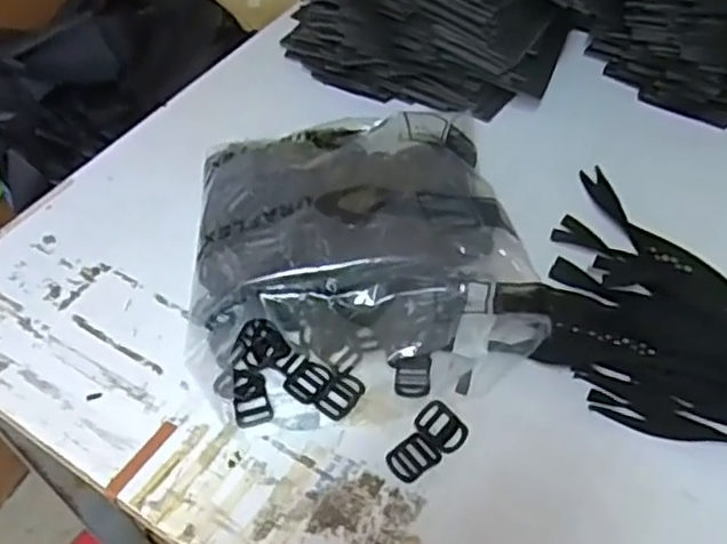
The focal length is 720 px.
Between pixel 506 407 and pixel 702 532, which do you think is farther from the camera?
pixel 506 407

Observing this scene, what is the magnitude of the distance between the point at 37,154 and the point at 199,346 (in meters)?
0.50

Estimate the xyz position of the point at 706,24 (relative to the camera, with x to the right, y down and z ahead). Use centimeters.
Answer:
(31.0, -22.3, 65.4)

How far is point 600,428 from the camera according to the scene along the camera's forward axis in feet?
1.68

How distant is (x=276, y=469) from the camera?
50.2 cm

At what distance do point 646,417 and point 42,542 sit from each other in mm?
1075

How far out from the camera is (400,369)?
53.9 cm

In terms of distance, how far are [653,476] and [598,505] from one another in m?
0.04

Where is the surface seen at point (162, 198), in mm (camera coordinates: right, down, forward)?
(-189, -70, 683)

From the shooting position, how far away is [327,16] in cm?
71.3

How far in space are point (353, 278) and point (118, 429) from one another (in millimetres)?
204

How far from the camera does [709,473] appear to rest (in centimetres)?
48.2

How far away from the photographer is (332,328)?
0.56m

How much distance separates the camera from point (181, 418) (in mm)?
528

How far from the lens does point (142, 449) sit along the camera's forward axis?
0.51m

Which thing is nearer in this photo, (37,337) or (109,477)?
(109,477)

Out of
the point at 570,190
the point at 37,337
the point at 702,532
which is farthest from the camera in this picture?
the point at 570,190

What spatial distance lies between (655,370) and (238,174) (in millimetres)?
364

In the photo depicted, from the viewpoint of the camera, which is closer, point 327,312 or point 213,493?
point 213,493

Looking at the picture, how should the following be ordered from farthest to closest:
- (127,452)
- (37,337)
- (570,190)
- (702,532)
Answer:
(570,190), (37,337), (127,452), (702,532)

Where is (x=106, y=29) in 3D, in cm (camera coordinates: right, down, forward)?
(-31.9, -30.2, 90.2)

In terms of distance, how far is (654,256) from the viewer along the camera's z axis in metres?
0.59

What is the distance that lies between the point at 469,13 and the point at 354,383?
1.148 ft
